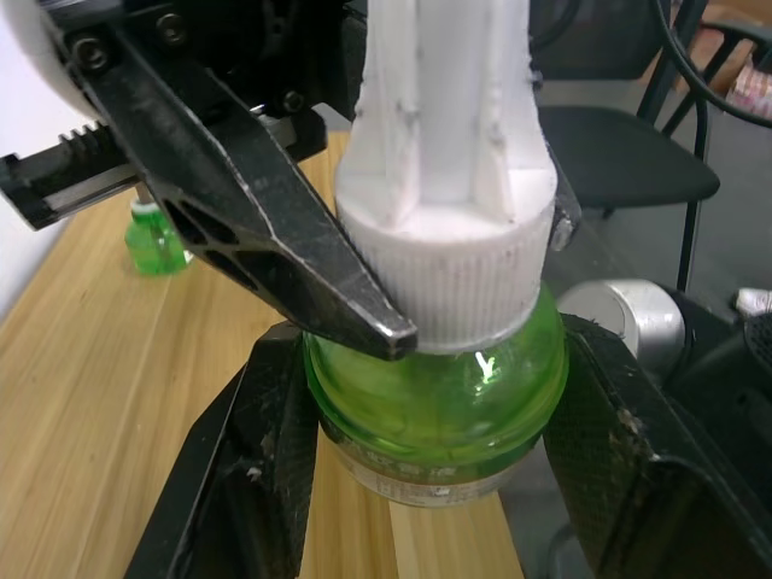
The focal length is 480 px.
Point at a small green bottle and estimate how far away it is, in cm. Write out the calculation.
Pixel: (151, 240)
Opposite edges: (130, 210), (172, 274)
Size in the image = √((172 - 130)² + (274 - 210)²) = 77 px
True size ≈ 5.2 cm
Distance from the camera = focal length × true size / size in the image = 480 × 5.2 / 77 = 32.4 cm
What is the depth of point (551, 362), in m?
0.07
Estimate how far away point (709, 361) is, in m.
0.27
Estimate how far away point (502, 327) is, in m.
0.06
